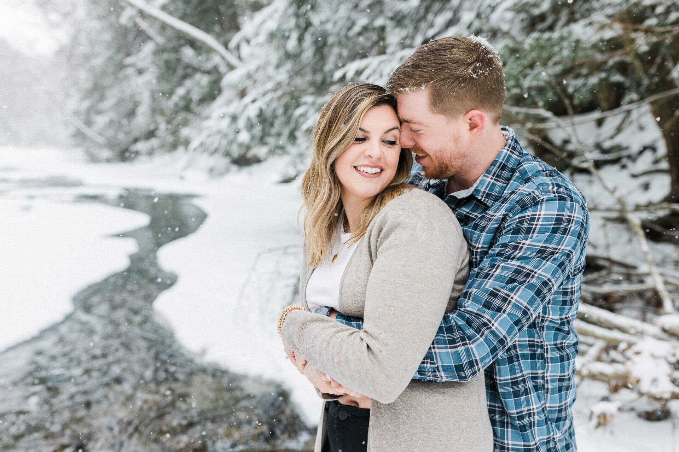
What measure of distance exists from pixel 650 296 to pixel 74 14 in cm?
973

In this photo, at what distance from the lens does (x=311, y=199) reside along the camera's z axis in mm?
1354

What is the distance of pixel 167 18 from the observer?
18.1ft

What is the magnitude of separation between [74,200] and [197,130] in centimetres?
246

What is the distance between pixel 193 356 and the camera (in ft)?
14.9

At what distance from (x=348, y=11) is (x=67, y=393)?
4.73 metres

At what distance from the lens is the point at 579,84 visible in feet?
13.1

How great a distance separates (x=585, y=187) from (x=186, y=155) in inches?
222

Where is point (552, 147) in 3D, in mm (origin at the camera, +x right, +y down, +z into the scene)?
(2043, -757, 4043)

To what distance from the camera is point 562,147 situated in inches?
178

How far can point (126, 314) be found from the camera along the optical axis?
511 cm

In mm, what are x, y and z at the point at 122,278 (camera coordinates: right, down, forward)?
(-2937, 708, 5699)

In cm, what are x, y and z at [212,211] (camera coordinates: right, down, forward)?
(-206, -23, 679)

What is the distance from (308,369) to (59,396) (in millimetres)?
4053

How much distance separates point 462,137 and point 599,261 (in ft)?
12.9

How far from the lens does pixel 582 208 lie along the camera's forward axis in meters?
1.07

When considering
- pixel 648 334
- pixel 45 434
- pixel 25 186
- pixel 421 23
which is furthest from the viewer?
pixel 25 186

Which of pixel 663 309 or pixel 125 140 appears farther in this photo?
pixel 125 140

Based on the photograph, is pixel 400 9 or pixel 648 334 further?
pixel 400 9

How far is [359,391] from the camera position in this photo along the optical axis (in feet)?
2.84

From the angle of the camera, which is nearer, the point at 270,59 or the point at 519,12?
the point at 519,12

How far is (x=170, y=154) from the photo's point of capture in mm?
7258

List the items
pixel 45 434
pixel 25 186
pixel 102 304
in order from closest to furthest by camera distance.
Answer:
pixel 45 434, pixel 102 304, pixel 25 186
